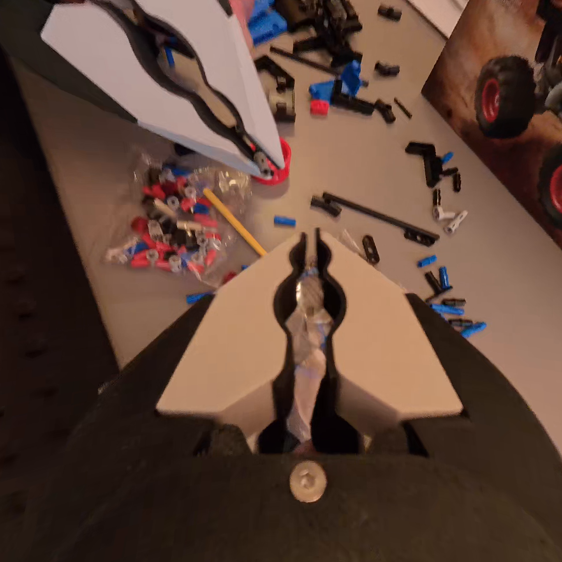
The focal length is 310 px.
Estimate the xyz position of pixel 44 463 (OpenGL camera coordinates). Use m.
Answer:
(-0.111, -0.085, -0.167)

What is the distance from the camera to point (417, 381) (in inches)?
2.68

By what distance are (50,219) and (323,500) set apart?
0.232 metres

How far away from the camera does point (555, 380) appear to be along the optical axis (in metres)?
0.201

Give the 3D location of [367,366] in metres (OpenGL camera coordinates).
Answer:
(0.020, -0.019, -0.072)

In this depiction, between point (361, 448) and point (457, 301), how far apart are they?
11.6cm

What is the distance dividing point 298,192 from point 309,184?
0.012m

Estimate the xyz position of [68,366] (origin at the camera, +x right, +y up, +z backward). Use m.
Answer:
(-0.110, -0.044, -0.181)

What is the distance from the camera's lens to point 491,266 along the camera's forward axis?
0.738 ft

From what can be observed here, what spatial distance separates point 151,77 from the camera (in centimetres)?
13.2

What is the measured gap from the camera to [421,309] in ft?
0.284

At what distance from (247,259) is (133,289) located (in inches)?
2.92

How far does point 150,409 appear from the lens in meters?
0.068

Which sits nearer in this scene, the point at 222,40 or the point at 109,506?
the point at 109,506

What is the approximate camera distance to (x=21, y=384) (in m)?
0.176

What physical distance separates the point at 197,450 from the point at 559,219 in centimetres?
29.2

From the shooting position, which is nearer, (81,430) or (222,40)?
(81,430)

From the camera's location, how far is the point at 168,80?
0.468 feet

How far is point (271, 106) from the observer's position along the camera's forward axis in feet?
0.842
